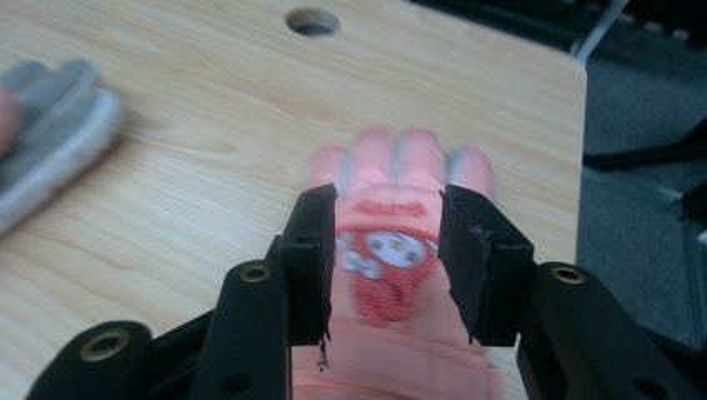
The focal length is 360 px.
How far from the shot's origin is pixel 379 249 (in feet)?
0.536

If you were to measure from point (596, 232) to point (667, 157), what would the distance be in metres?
0.267

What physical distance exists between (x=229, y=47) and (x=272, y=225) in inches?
6.94

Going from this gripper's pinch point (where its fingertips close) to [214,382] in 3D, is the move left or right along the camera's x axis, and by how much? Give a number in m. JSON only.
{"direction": "left", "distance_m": 0.027}

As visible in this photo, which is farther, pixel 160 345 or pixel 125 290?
pixel 125 290

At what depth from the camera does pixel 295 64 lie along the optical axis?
29.6cm

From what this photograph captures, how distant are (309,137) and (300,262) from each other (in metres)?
0.187

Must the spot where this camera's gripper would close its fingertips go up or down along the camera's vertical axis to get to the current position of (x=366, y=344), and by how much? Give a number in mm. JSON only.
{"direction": "down", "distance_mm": 47}

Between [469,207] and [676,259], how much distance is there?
1.174m

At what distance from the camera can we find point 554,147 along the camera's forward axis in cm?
27.2

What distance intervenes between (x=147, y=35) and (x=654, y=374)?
363 mm

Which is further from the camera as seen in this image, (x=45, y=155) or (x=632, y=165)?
(x=632, y=165)

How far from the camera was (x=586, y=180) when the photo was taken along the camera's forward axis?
1.046 meters

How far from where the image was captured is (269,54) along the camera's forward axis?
0.300 meters

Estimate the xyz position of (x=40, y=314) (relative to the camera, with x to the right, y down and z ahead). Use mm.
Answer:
(-149, 55, 172)

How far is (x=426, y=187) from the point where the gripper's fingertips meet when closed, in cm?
7.1

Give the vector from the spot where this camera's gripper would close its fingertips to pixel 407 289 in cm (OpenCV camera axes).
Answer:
(1.4, 3.1, 4.0)

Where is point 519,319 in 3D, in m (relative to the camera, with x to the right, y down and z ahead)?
(0.035, 0.025, 0.076)

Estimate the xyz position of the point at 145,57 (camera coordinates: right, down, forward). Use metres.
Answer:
(-0.162, -0.111, 0.282)

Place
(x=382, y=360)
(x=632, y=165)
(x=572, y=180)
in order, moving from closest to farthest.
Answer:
(x=382, y=360) → (x=572, y=180) → (x=632, y=165)

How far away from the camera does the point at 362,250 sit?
16.3cm

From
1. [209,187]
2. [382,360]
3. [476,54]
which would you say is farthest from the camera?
[476,54]

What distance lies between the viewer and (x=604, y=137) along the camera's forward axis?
116.3 centimetres

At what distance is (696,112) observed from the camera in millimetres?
1291

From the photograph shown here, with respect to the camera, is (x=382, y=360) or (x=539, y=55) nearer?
(x=382, y=360)

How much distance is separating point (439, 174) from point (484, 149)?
0.094 m

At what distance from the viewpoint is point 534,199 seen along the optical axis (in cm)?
24.2
